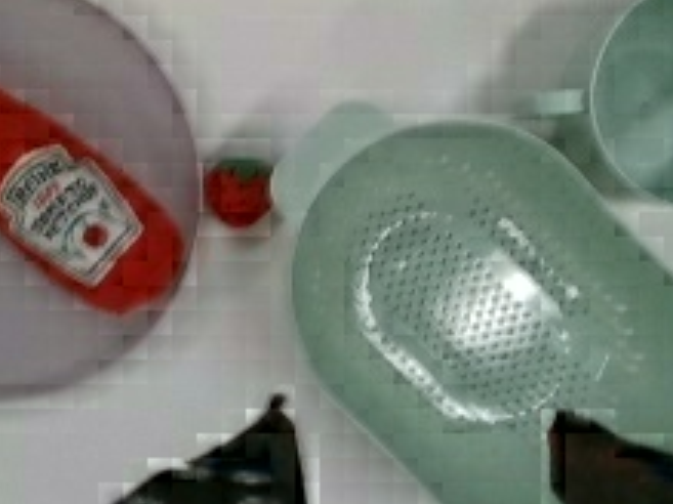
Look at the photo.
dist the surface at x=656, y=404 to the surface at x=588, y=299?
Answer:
The distance is about 6.6 centimeters.
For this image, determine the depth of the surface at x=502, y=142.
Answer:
Somewhere near 51.4 centimeters.
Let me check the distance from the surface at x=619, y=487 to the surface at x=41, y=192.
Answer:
About 40.7 centimeters apart.
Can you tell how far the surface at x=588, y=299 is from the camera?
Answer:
Around 54.4 centimeters.
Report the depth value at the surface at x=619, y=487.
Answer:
It's 16.0 centimeters away.
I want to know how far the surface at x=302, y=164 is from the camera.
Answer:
53.4 centimeters from the camera.
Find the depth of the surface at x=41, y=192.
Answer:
Maybe 50.3 centimeters.
